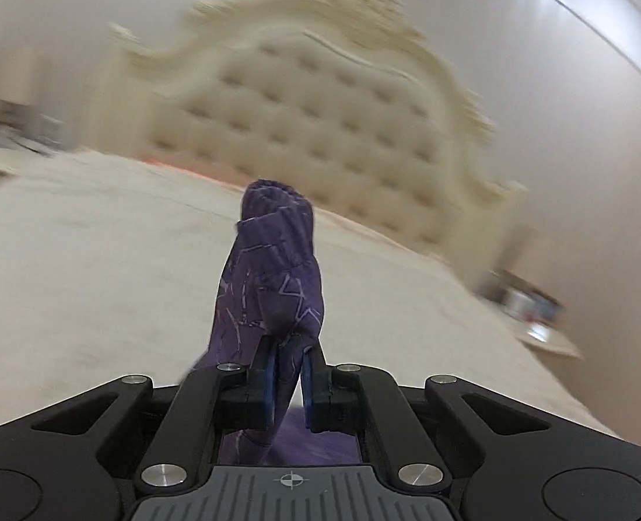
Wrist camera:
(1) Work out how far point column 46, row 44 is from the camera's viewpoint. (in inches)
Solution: about 54.1 inches
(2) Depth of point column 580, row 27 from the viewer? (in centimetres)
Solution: about 144.9 centimetres
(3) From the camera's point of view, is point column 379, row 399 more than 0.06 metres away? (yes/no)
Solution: yes
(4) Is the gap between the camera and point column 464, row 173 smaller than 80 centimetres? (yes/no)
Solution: no
